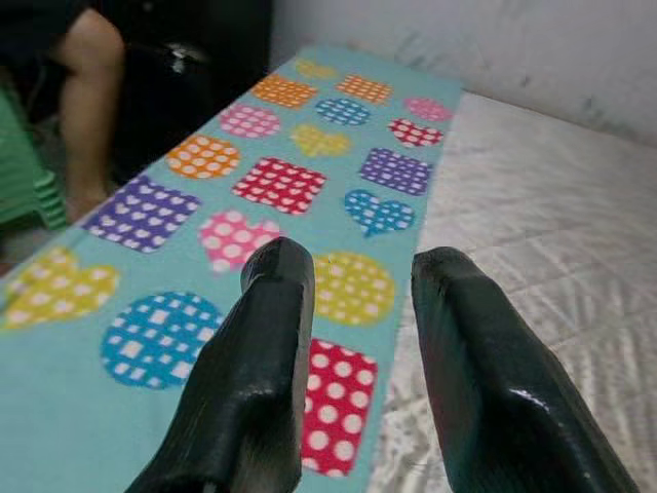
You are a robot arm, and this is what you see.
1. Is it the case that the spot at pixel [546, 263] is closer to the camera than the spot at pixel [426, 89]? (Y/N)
Y
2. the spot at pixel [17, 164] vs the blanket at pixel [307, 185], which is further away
The spot at pixel [17, 164]
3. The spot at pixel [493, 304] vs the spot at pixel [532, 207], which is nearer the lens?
The spot at pixel [493, 304]
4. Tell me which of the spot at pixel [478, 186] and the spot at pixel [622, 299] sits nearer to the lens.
The spot at pixel [622, 299]
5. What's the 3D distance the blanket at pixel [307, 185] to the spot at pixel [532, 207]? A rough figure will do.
~18 inches
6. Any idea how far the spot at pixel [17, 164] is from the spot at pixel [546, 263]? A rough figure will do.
~43 inches
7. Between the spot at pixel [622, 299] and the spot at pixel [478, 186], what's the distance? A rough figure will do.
~13 inches
